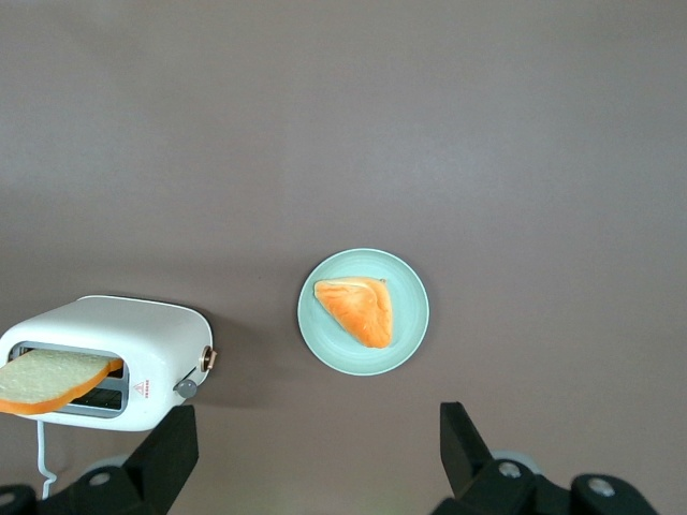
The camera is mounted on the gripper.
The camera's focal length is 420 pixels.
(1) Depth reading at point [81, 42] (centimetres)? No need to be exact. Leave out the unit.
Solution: 60
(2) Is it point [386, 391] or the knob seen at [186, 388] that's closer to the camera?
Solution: knob seen at [186, 388]
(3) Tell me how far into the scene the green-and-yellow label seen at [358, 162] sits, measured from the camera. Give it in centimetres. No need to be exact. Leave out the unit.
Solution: No green-and-yellow label visible.
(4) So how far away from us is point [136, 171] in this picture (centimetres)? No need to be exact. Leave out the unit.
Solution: 62
